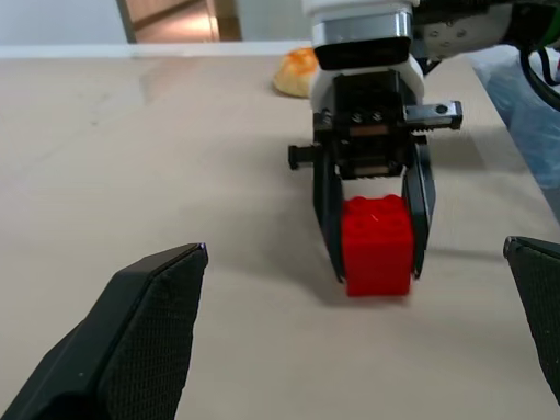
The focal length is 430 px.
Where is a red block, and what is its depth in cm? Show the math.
Position in the image: (376, 227)
Opposite edges: (377, 200), (379, 295)
Size in the image = sqrt((379 - 377)**2 + (295 - 200)**2) = 95 px
Actual size ~ 4.6 cm
Depth = focal length * actual size / size in the image = 430 * 4.6 / 95 = 20.8 cm
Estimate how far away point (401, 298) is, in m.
0.208
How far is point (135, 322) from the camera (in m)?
0.065
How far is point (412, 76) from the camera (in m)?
0.221
